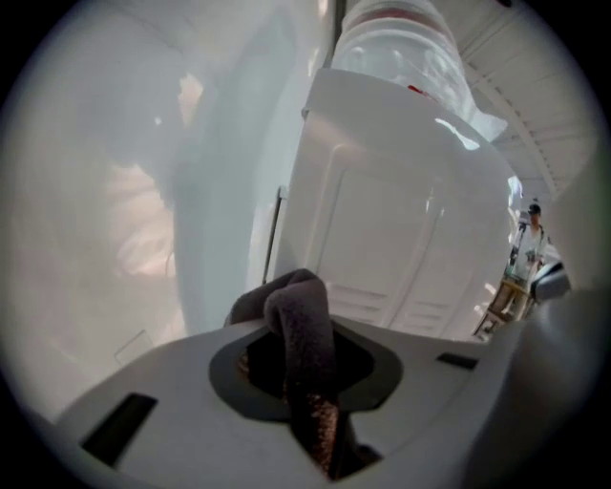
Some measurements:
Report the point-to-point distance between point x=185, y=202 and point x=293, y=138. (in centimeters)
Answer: 88.0
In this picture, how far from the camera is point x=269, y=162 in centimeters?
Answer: 62.1
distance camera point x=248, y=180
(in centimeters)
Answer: 49.2
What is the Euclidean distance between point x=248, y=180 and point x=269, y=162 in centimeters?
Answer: 20.5
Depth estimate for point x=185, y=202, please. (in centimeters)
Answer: 25.0
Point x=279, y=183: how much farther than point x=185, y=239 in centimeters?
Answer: 58.9
